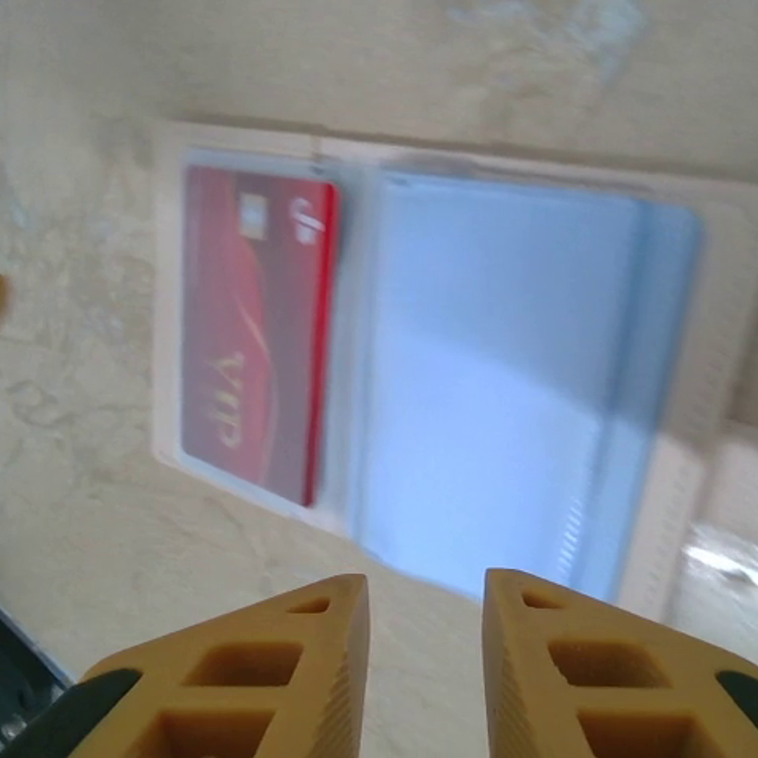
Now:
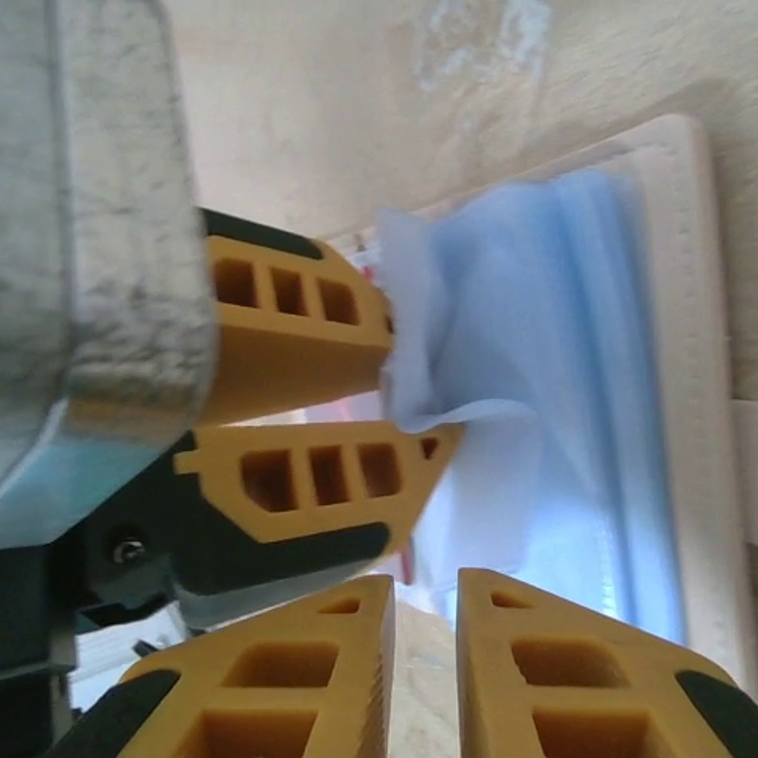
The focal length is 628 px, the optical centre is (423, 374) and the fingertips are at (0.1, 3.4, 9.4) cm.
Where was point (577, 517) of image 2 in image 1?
[553, 491]
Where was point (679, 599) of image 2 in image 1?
[628, 560]
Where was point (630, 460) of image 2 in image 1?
[622, 449]
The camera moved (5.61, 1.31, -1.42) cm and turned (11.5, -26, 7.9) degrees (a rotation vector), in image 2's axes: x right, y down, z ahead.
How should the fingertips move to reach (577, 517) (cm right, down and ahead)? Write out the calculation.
Same point in image 1: (553, 491)
Lens distortion: small
Corrected for the turn = (553, 491) rotated by (-11.5, 26, -7.9) degrees = (965, 630)
Shift in x = 965 - 577 = 388 px
Pixels from centre = 965 - 423 = 542 px
Depth = (focal length * move right - pixels from centre * move ahead) / shift = (628 * 5.61 - 542 * (-1.42)) / 388 = (3523.08 - (-769.64)) / 388 = 4292.72 / 388 = 11.1 cm
Right of the camera = (x - centre x) * depth / focal length = (577 - 423) * 11.1 / 628 = 2.7 cm
Down from the camera = (y - centre y) * depth / focal length = (517 - 374) * 11.1 / 628 = 2.5 cm
From the fingertips = (right, down, depth) - fingertips = (2.7, 2.5, 11.1) - (0.1, 3.4, 9.4) = (2.6, -0.9, 1.7) cm
Between the fingers? no
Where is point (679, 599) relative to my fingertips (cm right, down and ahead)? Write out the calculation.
Same point in image 1: (628, 560)
Lens distortion: small
Corrected for the turn = (628, 560) rotated by (-11.5, 26, -7.9) degrees = (1132, 737)
Shift in x = 1132 - 679 = 453 px
Pixels from centre = 1132 - 423 = 709 px
Depth = (focal length * move right - pixels from centre * move ahead) / shift = (628 * 5.61 - 709 * (-1.42)) / 453 = (3523.08 - (-1006.78)) / 453 = 4529.86 / 453 = 10.0 cm
Right of the camera = (x - centre x) * depth / focal length = (679 - 423) * 10.0 / 628 = 4.1 cm
Down from the camera = (y - centre y) * depth / focal length = (599 - 374) * 10.0 / 628 = 3.6 cm
From the fingertips = (right, down, depth) - fingertips = (4.1, 3.6, 10.0) - (0.1, 3.4, 9.4) = (4.0, 0.2, 0.6) cm
Between the fingers? maybe
